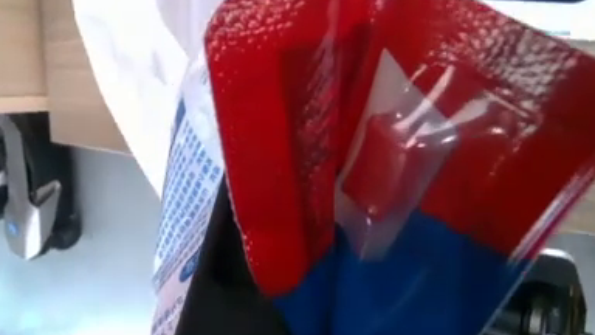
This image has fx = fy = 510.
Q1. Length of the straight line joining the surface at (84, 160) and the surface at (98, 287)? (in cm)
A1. Approximately 49.6 centimeters.

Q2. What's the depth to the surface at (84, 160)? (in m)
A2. That's 1.818 meters.

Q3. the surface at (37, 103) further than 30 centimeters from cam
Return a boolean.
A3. True

